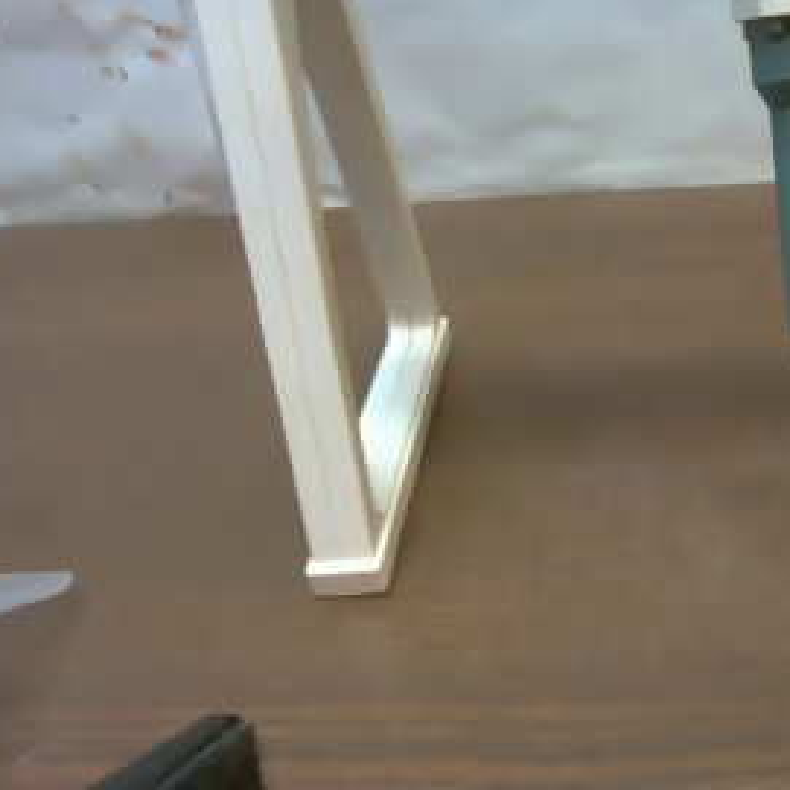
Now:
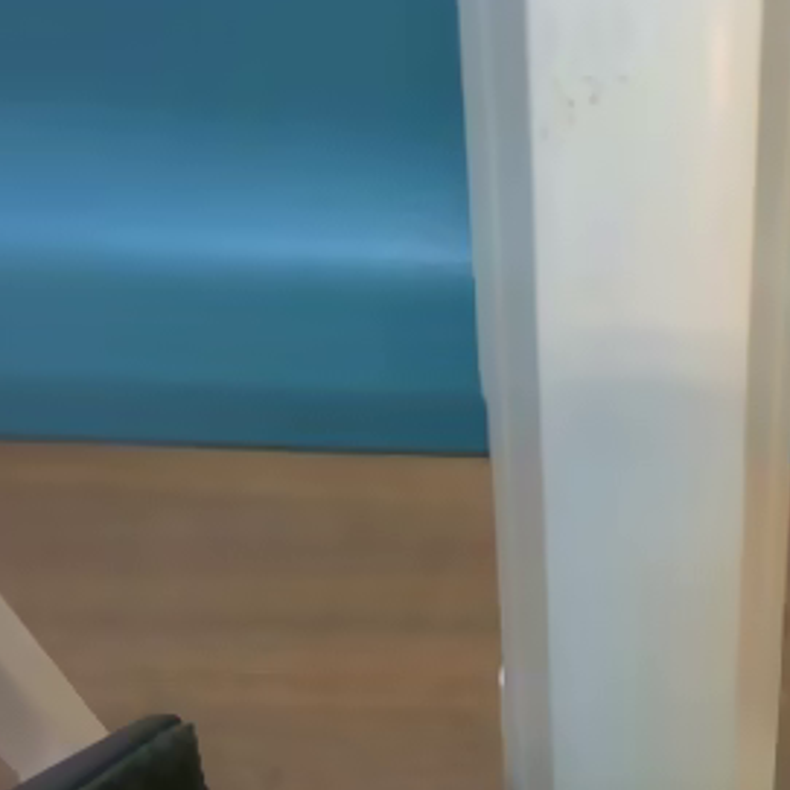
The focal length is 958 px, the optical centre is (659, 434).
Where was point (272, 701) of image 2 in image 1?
[516, 301]
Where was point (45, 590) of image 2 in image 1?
[348, 265]
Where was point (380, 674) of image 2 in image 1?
[584, 286]
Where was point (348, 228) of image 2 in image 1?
out of view
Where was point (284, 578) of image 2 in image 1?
[505, 249]
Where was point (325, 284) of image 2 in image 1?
out of view
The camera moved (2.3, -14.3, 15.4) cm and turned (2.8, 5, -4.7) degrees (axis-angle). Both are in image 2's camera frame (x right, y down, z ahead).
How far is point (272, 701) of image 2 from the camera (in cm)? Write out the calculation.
Match in image 1: (516, 301)
Lens distortion: small
With the camera's turn undone = (516, 301) rotated by (-2.8, -5, 4.7) degrees = (440, 332)
Parallax in y = 332 − 701 = -369 px
Pixels from centre = 332 − 434 = -102 px
Depth = (focal length × move down − pixels from centre × move ahead) ÷ parallax = (958 × (-14.3) − (-102) × 15.4) ÷ (-369) = (-13699.4 − (-1570.8)) ÷ (-369) = -12128.6 ÷ (-369) = 32.9 cm
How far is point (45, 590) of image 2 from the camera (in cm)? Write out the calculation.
Match in image 1: (348, 265)
Lens distortion: small
With the camera's turn undone = (348, 265) rotated by (-2.8, -5, 4.7) degrees = (269, 279)
Parallax in y = 279 − 590 = -311 px
Pixels from centre = 279 − 434 = -155 px
Depth = (focal length × move down − pixels from centre × move ahead) ÷ parallax = (958 × (-14.3) − (-155) × 15.4) ÷ (-311) = (-13699.4 − (-2387)) ÷ (-311) = -11312.4 ÷ (-311) = 36.4 cm
